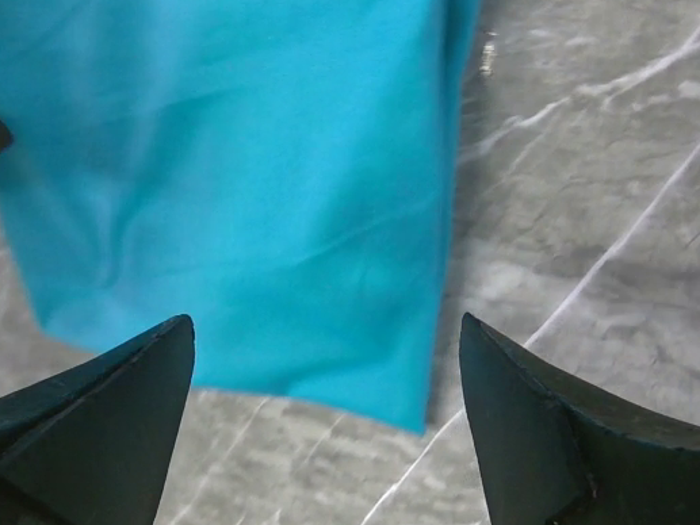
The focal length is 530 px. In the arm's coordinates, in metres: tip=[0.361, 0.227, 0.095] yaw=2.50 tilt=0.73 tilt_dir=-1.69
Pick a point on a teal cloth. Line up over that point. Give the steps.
Teal cloth: pixel (230, 111)
Going straight down, the gripper lands at: (400, 271)
Error right in the image ≈ -0.072 m
Error up in the image ≈ 0.061 m
Image right, in the arm's axes = (cos(yaw), sin(yaw)) = (cos(2.50), sin(2.50)) = (-0.801, 0.598)
Image up, in the arm's axes = (-sin(yaw), cos(yaw)) = (-0.598, -0.801)
Move = error right · image right + error up · image up = -0.072 · (-0.801, 0.598) + 0.061 · (-0.598, -0.801) = (0.021, -0.092) m
New position = tip + move = (0.361, 0.227) + (0.021, -0.092) = (0.382, 0.135) m
Length of the move = √(0.021² + (-0.092)²) = 0.094 m
Lined up already (within 0.02 m)? 0.094 ≥ 0.02, so no
